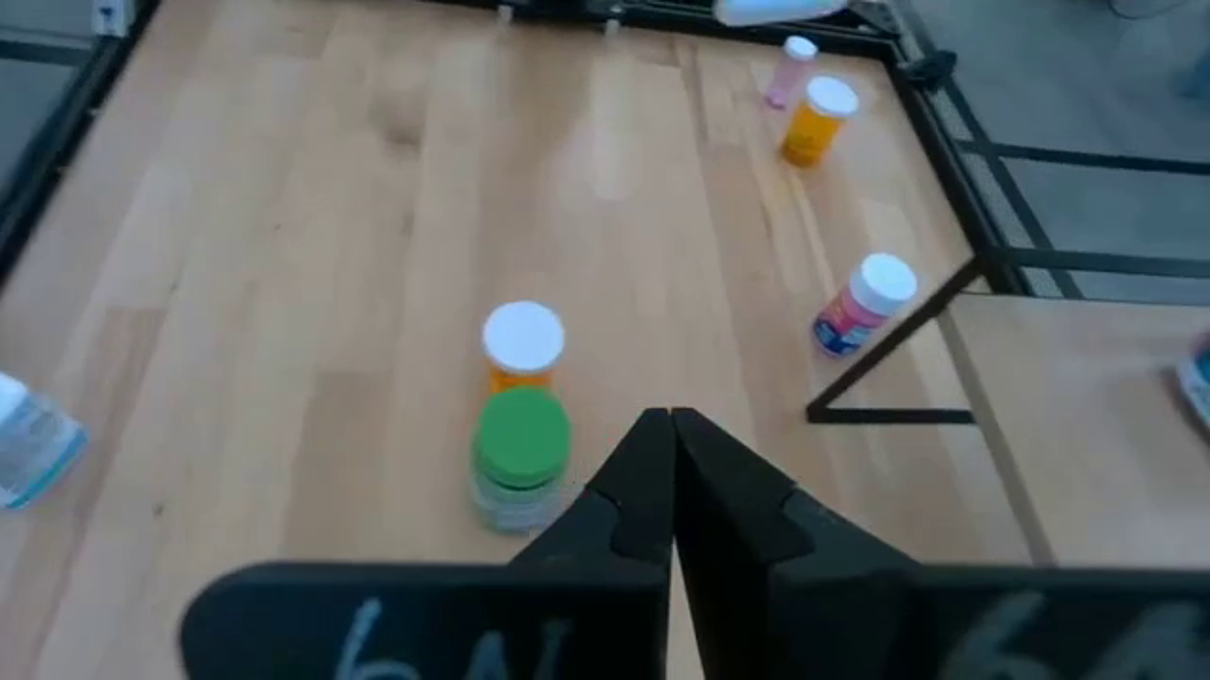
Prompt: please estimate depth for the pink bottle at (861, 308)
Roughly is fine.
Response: 409 mm.

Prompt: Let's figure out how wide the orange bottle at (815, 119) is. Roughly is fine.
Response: 41 mm.

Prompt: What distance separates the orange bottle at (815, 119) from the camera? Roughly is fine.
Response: 520 mm.

